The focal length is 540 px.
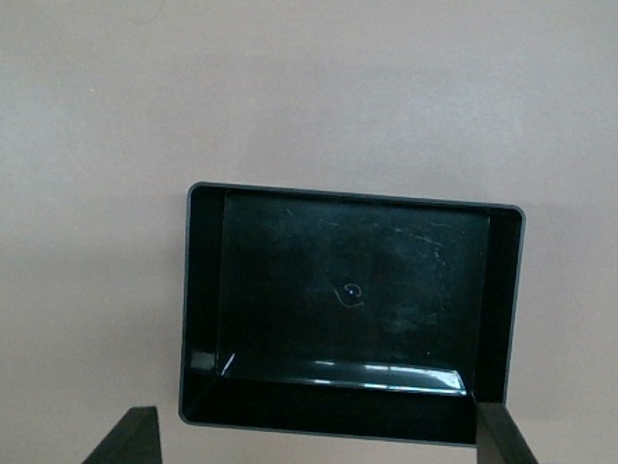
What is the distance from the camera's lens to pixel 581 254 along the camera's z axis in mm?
585

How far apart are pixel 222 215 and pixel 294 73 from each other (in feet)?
0.58

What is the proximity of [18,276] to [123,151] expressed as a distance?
19.8 centimetres

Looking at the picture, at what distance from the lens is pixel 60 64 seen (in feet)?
2.07

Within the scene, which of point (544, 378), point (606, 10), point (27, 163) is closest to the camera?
point (606, 10)

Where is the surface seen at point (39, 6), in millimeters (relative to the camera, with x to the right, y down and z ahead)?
(-303, -256, 625)

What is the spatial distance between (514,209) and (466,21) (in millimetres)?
218

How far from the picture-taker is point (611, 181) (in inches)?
22.51

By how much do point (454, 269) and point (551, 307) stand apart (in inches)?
4.89

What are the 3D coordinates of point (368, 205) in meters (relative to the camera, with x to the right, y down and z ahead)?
(0.066, -0.029, 0.591)

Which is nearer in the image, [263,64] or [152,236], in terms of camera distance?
[263,64]

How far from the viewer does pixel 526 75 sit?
0.57 meters

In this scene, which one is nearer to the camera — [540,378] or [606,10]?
[606,10]

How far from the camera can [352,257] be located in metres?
0.60

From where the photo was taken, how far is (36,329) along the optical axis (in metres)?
0.67

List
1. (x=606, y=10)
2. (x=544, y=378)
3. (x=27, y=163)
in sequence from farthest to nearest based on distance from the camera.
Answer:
(x=27, y=163), (x=544, y=378), (x=606, y=10)

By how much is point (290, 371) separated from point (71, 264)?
11.26 inches

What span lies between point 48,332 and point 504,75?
60.8 centimetres

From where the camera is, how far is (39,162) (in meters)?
0.65

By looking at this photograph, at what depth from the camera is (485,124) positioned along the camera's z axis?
58.1cm

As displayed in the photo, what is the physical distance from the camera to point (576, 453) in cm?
61.2

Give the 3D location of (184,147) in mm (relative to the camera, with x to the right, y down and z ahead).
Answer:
(-140, -97, 624)

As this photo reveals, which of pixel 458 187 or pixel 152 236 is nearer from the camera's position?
pixel 458 187
